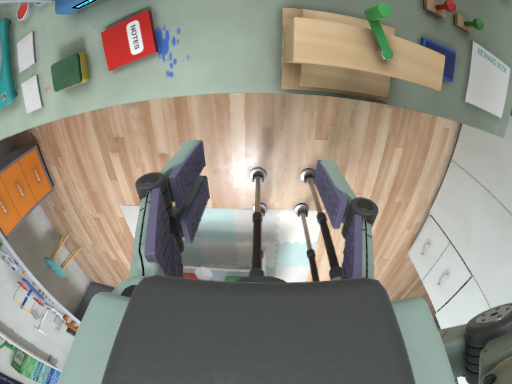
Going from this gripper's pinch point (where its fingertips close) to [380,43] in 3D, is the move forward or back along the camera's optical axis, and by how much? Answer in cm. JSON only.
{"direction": "forward", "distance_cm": 2.9}

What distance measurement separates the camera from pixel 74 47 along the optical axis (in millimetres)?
273

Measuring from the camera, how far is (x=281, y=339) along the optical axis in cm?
1.7

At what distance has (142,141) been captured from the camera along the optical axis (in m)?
1.172

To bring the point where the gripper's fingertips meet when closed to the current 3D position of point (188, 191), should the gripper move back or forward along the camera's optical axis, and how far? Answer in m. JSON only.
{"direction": "back", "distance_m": 0.022}

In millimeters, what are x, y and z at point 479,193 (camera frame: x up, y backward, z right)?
(-9, -827, 1345)

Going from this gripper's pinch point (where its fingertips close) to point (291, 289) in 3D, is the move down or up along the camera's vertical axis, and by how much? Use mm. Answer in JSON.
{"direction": "down", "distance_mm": 17}

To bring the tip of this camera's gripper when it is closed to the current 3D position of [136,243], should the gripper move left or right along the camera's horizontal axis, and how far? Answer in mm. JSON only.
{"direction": "left", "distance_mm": 43}

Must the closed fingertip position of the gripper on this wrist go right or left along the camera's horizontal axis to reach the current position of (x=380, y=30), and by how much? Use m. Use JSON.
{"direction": "right", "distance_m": 0.123}

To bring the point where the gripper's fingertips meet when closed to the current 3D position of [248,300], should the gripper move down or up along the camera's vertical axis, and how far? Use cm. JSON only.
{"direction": "down", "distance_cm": 1.7}

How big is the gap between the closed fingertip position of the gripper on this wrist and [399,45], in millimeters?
225

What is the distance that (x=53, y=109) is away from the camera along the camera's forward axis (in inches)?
13.55

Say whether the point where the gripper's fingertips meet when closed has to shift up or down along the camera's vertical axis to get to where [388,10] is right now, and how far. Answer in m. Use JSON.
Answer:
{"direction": "up", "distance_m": 0.154}

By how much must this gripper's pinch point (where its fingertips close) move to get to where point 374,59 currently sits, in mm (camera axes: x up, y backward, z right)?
(137, -50, 125)

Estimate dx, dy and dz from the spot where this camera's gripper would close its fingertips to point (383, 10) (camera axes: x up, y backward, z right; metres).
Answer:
(0.153, 0.011, 0.109)

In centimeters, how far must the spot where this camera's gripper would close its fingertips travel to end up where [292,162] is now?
113.1

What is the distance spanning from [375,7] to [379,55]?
58 mm

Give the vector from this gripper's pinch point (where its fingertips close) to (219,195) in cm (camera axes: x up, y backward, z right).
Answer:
(-2.8, -124.1, -23.4)
